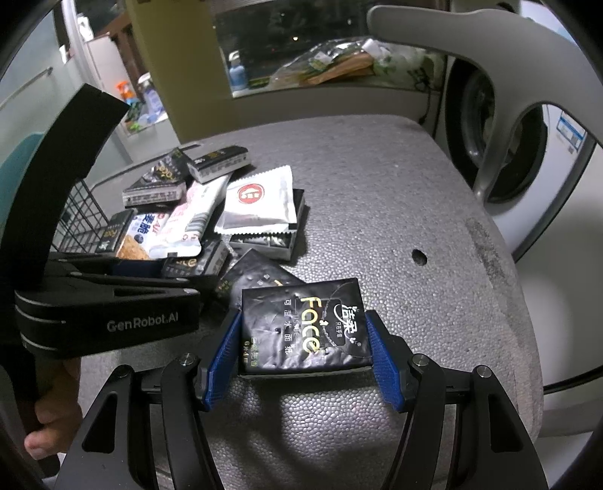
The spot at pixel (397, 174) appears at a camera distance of 20.3 cm.
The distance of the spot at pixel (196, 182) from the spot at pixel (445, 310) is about 24.6 cm.
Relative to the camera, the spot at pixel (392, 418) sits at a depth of 9.8 cm.
